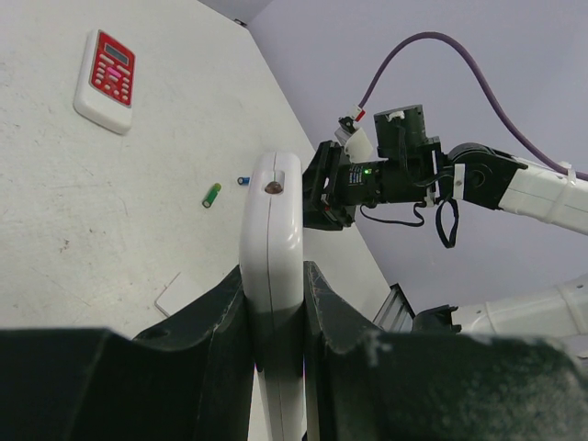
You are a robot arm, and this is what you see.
Q: Figure out whether the keypad remote at x=106, y=77 or the lone green battery at x=212, y=195 is nearer the camera.
A: keypad remote
Q: Figure out whether the spot at pixel x=457, y=25 or the white remote control at x=273, y=211 is nearer the camera.
A: white remote control at x=273, y=211
Q: Figure out whether the spot at pixel x=202, y=54 or the spot at pixel x=231, y=254 is nearer the camera.
A: spot at pixel x=231, y=254
